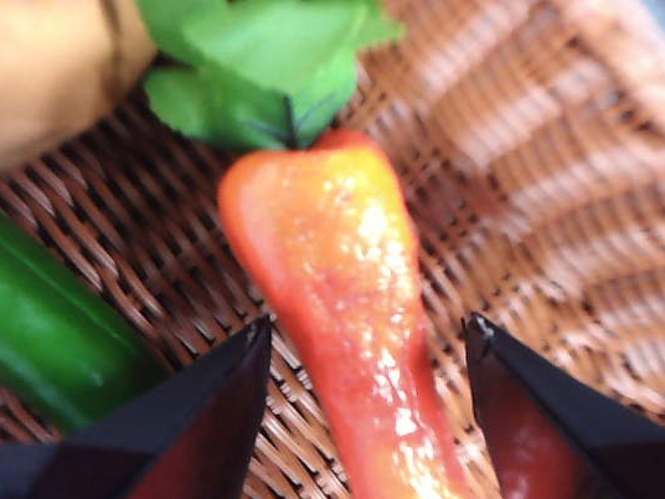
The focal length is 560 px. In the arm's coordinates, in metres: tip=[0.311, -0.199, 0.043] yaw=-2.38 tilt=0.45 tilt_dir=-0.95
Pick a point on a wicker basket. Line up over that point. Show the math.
Wicker basket: pixel (580, 180)
Where the gripper would land: (370, 333)
Offset right in the picture: about 0.051 m
Offset up in the picture: about 0.037 m
Picture right, in the arm's axes = (cos(yaw), sin(yaw)) = (cos(-2.38), sin(-2.38)) = (-0.724, -0.690)
Picture up, in the arm's axes = (-sin(yaw), cos(yaw)) = (0.690, -0.724)
Move = offset right * picture right + offset up * picture up = 0.051 * (-0.724, -0.690) + 0.037 * (0.690, -0.724) = (-0.011, -0.062) m
New position = tip + move = (0.311, -0.199) + (-0.011, -0.062) = (0.300, -0.261) m
Length of the move = sqrt((-0.011)^2 + (-0.062)^2) = 0.063 m
Lined up before moving (within 0.02 m)? 0.063 >= 0.02, so no
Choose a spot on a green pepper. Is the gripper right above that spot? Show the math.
Green pepper: pixel (42, 333)
Where the gripper would land: (370, 333)
Offset right in the picture: about -0.070 m
Offset up in the picture: about 0.002 m
Picture right, in the arm's axes = (cos(yaw), sin(yaw)) = (cos(-2.38), sin(-2.38)) = (-0.724, -0.690)
Picture up, in the arm's axes = (-sin(yaw), cos(yaw)) = (0.690, -0.724)
Move = offset right * picture right + offset up * picture up = -0.070 * (-0.724, -0.690) + 0.002 * (0.690, -0.724) = (0.052, 0.047) m
New position = tip + move = (0.311, -0.199) + (0.052, 0.047) = (0.363, -0.152) m
Length of the move = sqrt(0.052^2 + 0.047^2) = 0.070 m
Lined up (within 0.02 m)? 0.070 >= 0.02, so no
